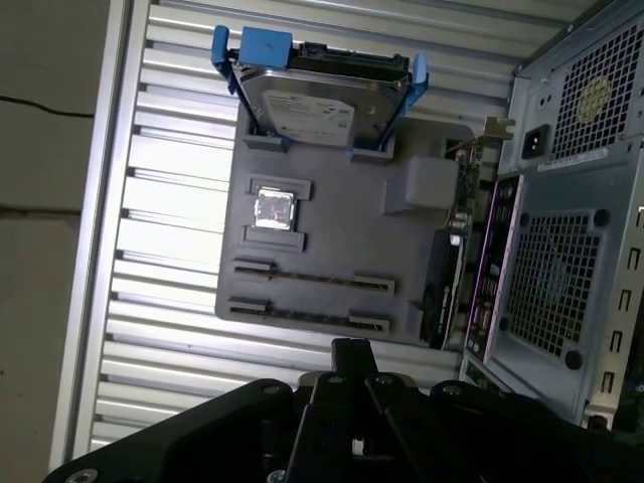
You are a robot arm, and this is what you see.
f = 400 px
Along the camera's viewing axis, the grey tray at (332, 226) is 14.2 inches out.
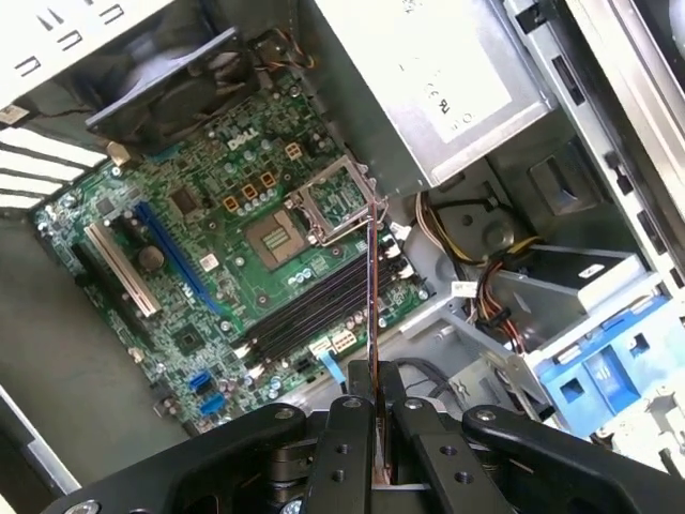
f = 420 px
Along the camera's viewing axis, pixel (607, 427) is 9.4 inches out.
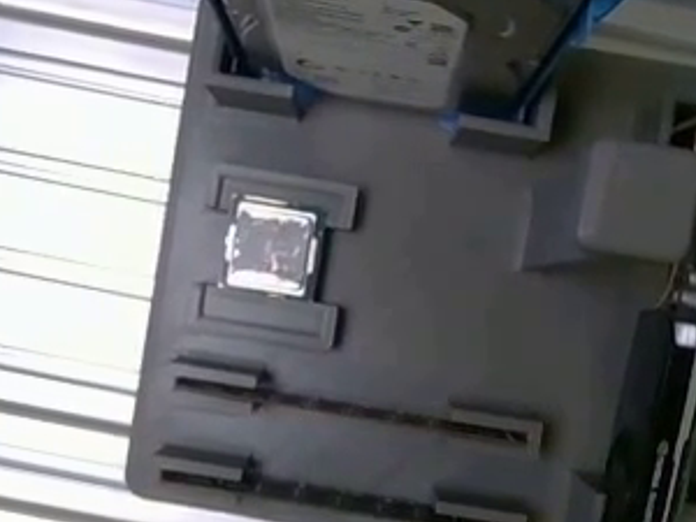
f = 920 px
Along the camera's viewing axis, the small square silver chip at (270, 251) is 13.9 inches out.
